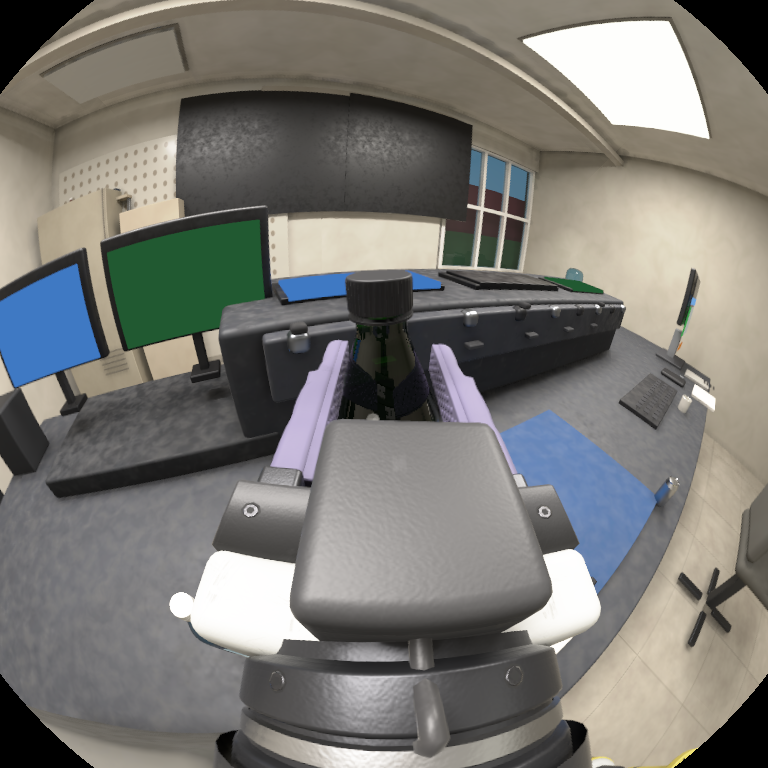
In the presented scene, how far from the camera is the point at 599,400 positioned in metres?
1.081

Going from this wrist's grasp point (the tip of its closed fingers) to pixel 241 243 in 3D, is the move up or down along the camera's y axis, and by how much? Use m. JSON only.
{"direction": "up", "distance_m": 0.358}

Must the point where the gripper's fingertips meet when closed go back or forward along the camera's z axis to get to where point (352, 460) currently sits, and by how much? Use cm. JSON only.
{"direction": "back", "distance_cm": 12.6}

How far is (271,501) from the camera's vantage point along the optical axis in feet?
0.190

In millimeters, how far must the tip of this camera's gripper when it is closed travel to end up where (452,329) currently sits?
647

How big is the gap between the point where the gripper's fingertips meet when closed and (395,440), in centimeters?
12.4

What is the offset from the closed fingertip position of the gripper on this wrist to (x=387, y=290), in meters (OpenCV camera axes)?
(-0.002, -0.021, -0.056)

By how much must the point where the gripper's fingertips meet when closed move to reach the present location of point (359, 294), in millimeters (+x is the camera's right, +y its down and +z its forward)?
(-13, -20, -53)

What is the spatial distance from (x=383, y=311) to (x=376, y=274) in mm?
20

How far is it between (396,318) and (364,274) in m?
0.026

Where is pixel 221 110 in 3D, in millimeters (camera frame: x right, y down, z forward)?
(-1415, -2382, 1421)

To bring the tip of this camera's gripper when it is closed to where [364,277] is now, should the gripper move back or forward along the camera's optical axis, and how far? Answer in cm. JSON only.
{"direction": "back", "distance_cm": 5.1}

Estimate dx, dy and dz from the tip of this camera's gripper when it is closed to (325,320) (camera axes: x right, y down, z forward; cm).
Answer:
(-13.8, -13.0, 48.2)

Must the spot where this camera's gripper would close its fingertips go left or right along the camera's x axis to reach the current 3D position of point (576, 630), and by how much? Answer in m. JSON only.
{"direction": "right", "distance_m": 0.033}

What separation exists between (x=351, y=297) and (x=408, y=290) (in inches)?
0.96

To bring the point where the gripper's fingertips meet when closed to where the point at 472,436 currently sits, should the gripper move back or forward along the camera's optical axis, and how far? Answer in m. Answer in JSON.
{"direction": "back", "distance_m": 0.120}

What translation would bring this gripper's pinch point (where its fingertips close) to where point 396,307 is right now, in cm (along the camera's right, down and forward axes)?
(0.2, -1.5, -5.1)

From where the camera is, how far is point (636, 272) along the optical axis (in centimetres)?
249.2

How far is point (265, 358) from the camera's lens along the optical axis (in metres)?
0.596

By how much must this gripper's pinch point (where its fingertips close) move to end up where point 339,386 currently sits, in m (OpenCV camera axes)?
(-0.023, 0.018, -0.040)
